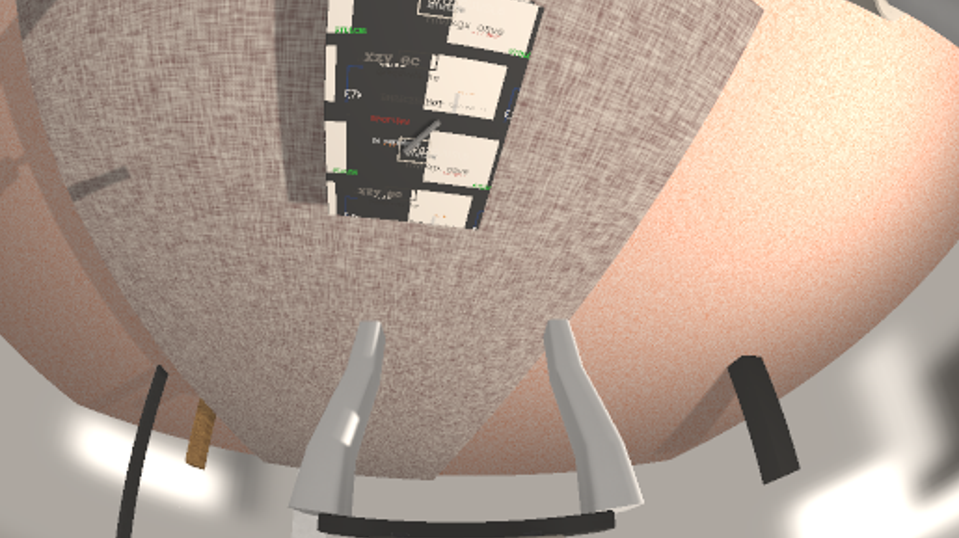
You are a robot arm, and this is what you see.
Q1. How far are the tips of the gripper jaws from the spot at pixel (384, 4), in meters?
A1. 0.209 m.

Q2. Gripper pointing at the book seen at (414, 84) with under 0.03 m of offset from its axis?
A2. Nope.

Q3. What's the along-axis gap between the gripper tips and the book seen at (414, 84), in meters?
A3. 0.182 m.

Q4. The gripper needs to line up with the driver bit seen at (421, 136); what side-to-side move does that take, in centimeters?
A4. 3.1 cm to the left.

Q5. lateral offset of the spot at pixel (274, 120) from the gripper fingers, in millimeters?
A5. 163 mm to the left.

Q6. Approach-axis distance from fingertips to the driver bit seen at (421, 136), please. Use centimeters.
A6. 17.9 cm.

